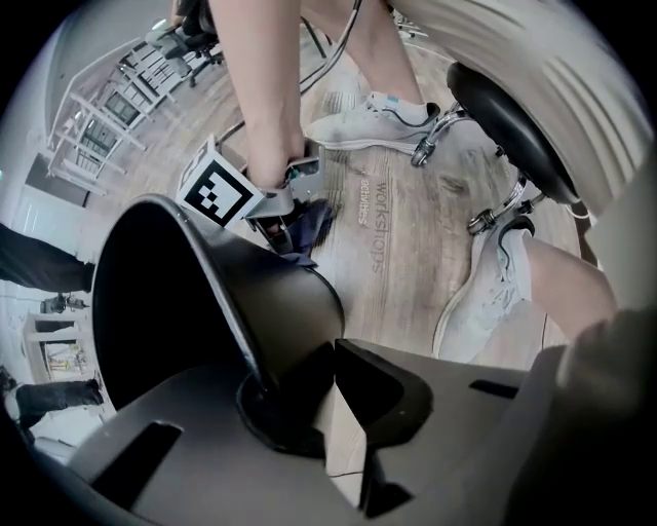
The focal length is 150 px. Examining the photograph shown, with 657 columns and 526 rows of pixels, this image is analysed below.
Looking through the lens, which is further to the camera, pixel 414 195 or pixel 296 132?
pixel 414 195

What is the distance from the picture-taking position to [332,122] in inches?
11.61

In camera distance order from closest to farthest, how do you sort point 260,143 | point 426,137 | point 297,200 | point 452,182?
point 260,143
point 297,200
point 426,137
point 452,182

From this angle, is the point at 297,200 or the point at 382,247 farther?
the point at 382,247

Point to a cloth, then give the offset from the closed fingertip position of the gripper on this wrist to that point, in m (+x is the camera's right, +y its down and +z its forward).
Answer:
[315,221], offset (-0.032, -0.122, 0.144)

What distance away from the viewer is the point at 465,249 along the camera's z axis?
273 millimetres

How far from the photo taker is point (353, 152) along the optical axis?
0.333 meters

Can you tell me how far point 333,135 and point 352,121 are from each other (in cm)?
5.6

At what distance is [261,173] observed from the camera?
5.69 inches

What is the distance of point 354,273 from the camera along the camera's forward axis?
292 mm

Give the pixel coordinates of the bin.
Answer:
(262, 299)

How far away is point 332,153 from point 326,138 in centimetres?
4.0

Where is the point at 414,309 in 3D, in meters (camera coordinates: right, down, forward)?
(0.161, 0.092, 0.269)

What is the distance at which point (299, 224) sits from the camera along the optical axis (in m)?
0.249

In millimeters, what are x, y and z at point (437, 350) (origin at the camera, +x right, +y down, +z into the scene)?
(210, 173, 242)

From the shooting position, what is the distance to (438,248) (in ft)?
0.921

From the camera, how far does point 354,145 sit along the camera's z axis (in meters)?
0.321

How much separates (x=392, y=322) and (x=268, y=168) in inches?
12.13

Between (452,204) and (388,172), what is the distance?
167 millimetres
